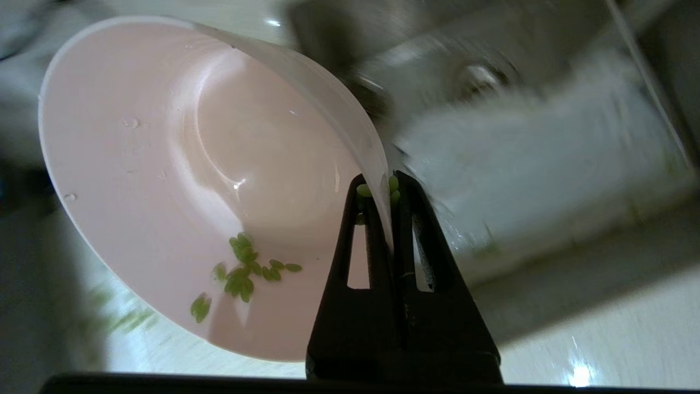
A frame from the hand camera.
Estimate the camera's range to the surface at column 137, row 321. (in cm)
35.5 centimetres.
Depth-wise, the surface at column 123, row 336 or the surface at column 181, row 258: which comes first?
The surface at column 181, row 258.
The surface at column 114, row 335 is how far from the surface at column 181, row 258, in cm?
27.1 centimetres.
